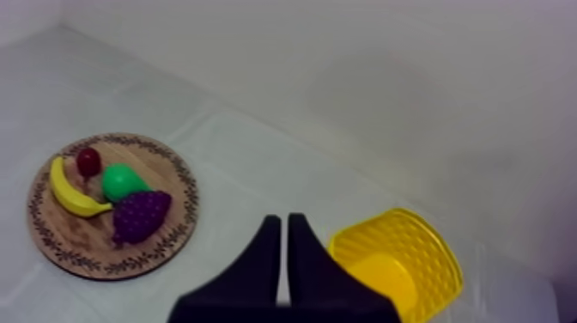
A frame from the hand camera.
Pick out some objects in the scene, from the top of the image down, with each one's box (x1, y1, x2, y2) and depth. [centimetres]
round wooden plate: [27, 133, 197, 280]; 40.6 cm
red toy cherry: [76, 148, 101, 180]; 48.0 cm
yellow toy banana: [50, 156, 112, 217]; 42.8 cm
green toy pear: [102, 163, 151, 203]; 45.7 cm
purple toy grapes: [112, 191, 172, 245]; 43.4 cm
yellow plastic basket: [329, 209, 464, 323]; 55.9 cm

